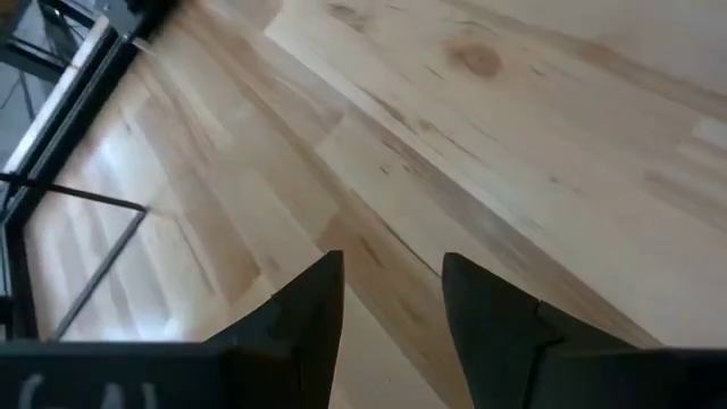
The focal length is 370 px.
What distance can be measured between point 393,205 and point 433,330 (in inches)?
2.95

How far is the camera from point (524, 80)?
20.2cm

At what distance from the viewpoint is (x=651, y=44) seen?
0.17 metres

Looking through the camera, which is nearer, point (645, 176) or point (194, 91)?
point (645, 176)

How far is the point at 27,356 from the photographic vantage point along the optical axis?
0.03 m

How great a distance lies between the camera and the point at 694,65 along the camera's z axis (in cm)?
16.4

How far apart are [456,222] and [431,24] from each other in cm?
13.7

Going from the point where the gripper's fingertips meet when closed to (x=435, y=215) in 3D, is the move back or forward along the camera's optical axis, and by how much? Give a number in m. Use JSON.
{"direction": "forward", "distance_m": 0.099}

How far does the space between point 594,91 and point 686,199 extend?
0.07 meters

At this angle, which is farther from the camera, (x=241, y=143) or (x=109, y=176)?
(x=109, y=176)

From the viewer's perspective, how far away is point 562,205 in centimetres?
17.7

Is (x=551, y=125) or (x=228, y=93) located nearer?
(x=551, y=125)

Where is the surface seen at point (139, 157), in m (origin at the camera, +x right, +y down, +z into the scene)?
(-0.244, -0.055, 0.393)

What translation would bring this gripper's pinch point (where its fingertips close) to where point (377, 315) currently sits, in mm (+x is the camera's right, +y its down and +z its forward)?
(-3, 42, 101)

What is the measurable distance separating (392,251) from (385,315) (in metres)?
0.04

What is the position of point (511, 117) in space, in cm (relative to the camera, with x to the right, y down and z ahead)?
(8.0, -5.0, 20.1)

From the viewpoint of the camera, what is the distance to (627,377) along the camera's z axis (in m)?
0.04

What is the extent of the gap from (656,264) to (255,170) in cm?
25.9

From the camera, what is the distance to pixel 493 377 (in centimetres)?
7.6

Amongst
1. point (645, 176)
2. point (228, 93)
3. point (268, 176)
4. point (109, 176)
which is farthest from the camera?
point (109, 176)

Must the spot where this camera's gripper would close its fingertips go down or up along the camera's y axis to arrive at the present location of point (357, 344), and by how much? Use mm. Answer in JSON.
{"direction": "down", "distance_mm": 60}

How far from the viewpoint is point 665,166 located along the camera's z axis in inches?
6.32

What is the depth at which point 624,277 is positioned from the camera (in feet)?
0.52

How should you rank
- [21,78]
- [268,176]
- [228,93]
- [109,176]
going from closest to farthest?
[268,176] < [228,93] < [109,176] < [21,78]

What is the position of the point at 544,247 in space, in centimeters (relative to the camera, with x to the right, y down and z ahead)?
(8.6, 1.9, 17.7)

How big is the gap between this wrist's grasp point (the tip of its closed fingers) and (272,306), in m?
0.05

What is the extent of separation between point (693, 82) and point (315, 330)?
20.0 cm
